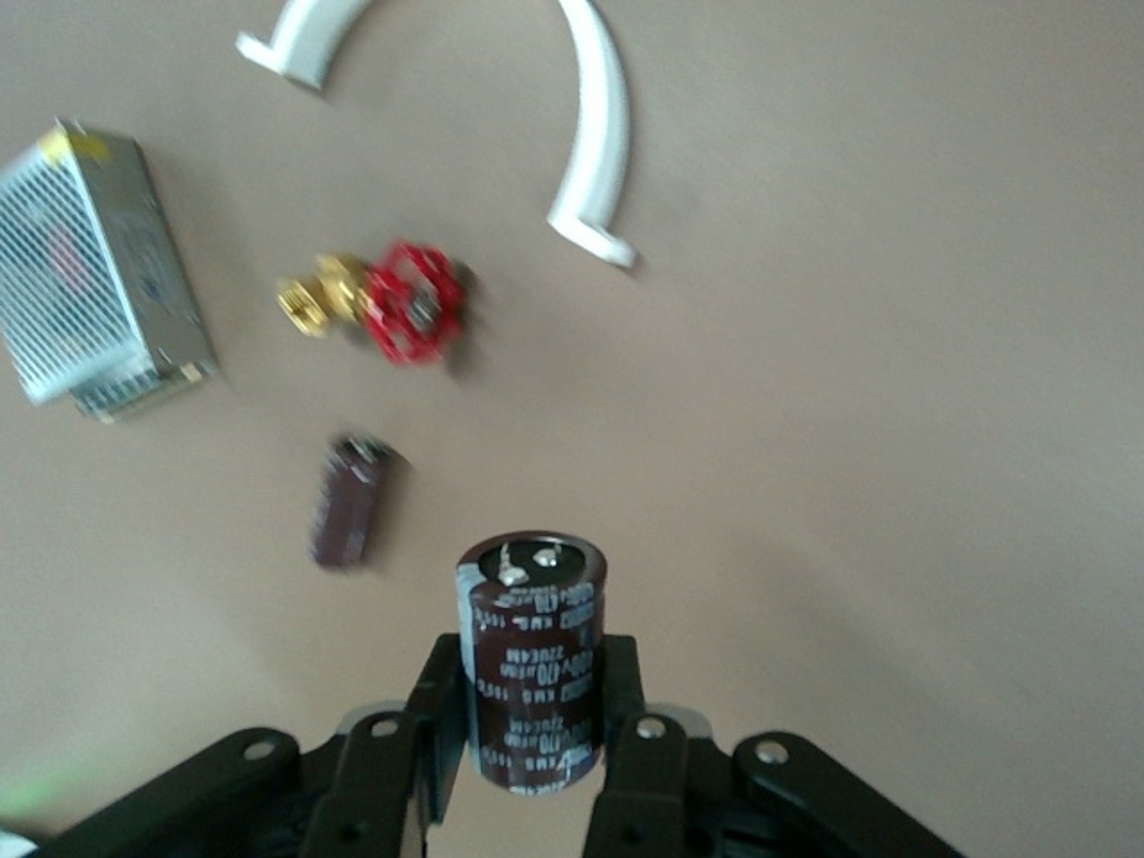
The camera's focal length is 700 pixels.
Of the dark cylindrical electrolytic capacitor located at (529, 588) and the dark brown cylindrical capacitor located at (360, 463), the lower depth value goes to the dark cylindrical electrolytic capacitor.
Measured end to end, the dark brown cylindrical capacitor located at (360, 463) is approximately 6.5 centimeters.
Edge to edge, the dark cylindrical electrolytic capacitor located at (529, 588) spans 2.7 centimeters.
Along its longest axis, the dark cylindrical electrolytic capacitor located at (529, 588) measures 5.3 centimeters.
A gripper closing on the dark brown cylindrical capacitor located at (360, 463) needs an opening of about 2.6 centimeters.
